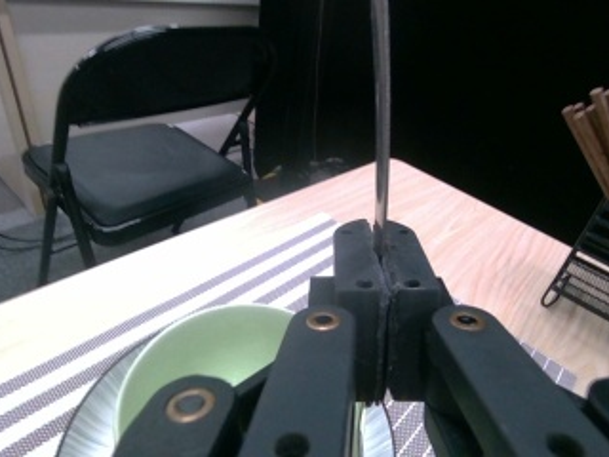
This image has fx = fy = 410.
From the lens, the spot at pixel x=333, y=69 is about 1432 mm away.
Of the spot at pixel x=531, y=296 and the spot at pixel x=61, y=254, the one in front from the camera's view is the spot at pixel x=531, y=296.
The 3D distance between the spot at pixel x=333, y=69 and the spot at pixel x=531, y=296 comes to 1200 mm.
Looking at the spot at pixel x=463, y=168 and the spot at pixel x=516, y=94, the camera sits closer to the spot at pixel x=516, y=94.
